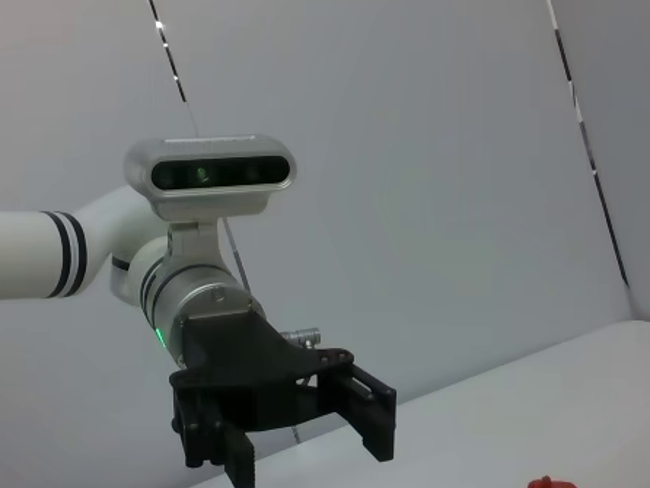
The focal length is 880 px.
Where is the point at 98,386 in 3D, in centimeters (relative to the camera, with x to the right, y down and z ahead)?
(-22.8, 14.4, 88.3)

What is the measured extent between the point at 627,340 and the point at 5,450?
25.28 inches

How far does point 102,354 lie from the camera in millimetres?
884

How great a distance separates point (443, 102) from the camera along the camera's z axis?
3.091 ft

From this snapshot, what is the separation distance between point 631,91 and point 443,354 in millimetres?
330

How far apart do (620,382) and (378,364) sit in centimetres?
25.4

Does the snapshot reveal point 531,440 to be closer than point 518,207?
Yes

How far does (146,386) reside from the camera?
2.935 feet

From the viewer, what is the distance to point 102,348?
884 mm

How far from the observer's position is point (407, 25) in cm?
93.1

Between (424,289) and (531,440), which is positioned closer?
(531,440)

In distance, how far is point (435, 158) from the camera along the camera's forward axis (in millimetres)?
945

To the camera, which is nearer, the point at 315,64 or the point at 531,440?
the point at 531,440

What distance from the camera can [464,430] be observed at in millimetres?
809

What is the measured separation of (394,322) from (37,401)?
0.375 m

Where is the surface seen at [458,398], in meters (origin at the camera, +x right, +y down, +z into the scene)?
(0.138, 0.160, 0.908)

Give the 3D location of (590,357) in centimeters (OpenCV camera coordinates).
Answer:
(27.2, 11.7, 90.7)

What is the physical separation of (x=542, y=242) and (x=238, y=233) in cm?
33.3

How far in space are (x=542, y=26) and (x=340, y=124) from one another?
24.1 centimetres

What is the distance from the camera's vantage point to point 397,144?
0.937 m

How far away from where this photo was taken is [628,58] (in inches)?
33.53
